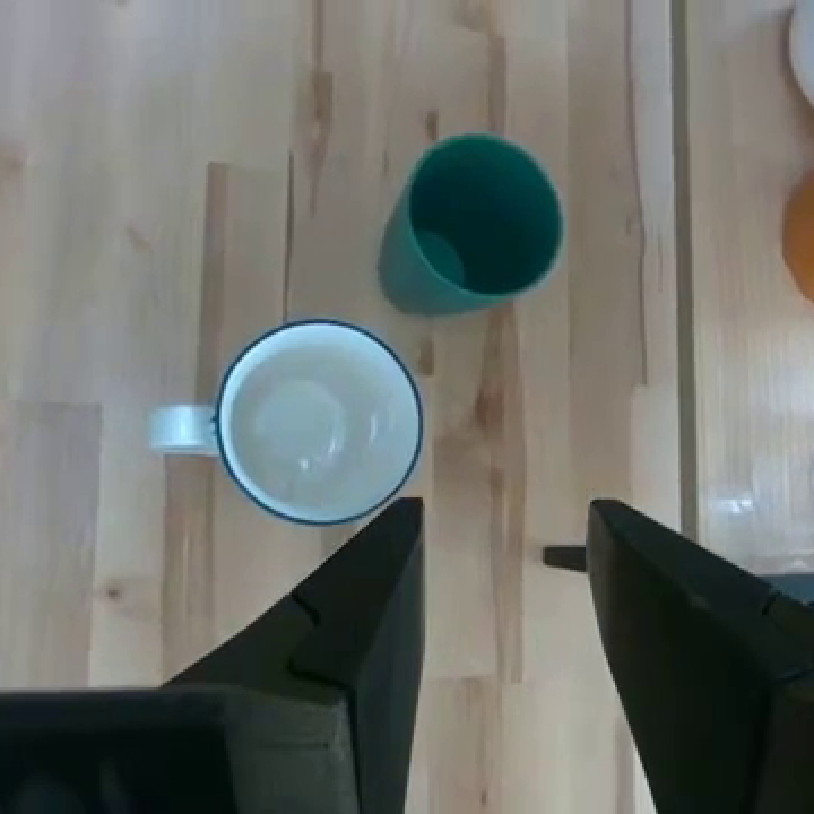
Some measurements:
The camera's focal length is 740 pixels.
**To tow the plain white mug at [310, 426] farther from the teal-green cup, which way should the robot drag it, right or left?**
Left.

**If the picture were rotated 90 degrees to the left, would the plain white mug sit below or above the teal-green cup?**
Below.

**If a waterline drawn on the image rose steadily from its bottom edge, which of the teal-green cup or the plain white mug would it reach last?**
The teal-green cup.

